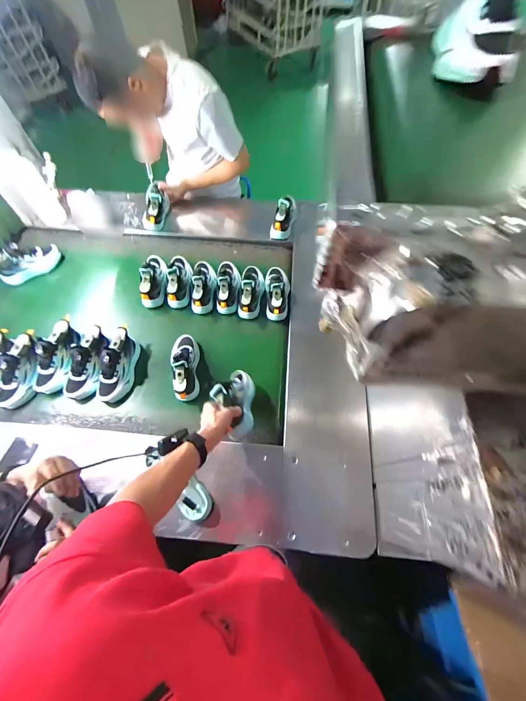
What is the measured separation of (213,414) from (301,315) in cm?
52.6

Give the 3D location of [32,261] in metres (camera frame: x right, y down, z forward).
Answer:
(-0.804, -0.311, 0.999)

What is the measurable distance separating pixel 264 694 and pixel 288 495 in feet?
1.937

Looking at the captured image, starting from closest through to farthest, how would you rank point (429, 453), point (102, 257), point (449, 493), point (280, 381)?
point (449, 493) → point (429, 453) → point (280, 381) → point (102, 257)

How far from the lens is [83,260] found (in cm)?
119.8

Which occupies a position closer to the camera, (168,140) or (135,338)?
(135,338)

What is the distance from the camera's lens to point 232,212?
4.355 ft

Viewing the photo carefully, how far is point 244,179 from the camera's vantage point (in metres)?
1.436

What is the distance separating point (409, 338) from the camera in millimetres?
301

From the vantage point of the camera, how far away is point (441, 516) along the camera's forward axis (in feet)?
1.530

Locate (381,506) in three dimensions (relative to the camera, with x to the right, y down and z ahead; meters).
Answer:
(0.291, 0.384, 0.706)

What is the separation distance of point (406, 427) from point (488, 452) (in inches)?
8.51

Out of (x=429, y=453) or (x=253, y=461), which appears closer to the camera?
(x=429, y=453)

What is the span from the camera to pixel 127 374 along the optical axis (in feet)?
2.874

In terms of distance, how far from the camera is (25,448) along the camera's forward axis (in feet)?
2.722

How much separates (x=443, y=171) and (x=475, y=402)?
0.715 m

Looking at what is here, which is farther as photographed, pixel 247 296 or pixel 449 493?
pixel 247 296

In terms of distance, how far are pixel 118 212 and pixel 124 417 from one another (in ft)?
2.736

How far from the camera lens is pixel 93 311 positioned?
133.3 centimetres

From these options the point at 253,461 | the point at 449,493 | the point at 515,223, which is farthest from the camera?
the point at 253,461

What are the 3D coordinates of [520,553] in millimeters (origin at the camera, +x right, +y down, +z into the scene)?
(317, 249, 352)

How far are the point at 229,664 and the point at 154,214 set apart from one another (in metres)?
1.169

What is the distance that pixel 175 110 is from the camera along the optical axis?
1.048 meters
